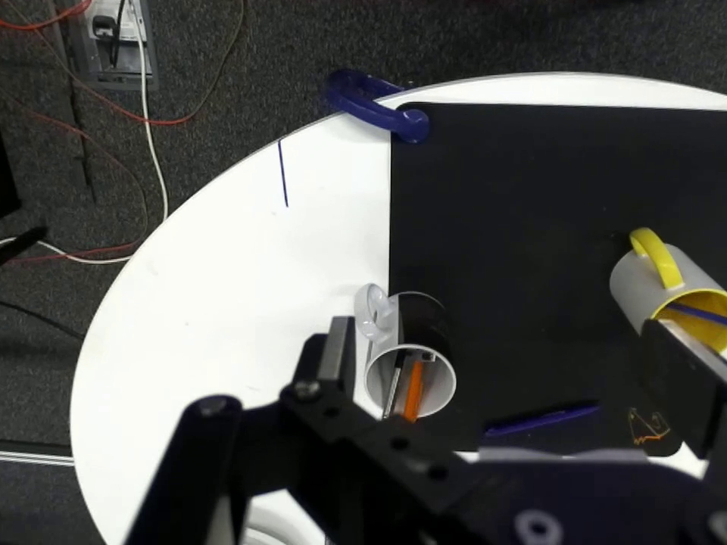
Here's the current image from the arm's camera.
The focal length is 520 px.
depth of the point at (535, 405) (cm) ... 61
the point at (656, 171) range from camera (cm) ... 47
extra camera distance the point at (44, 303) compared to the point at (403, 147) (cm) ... 105
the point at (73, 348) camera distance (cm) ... 160
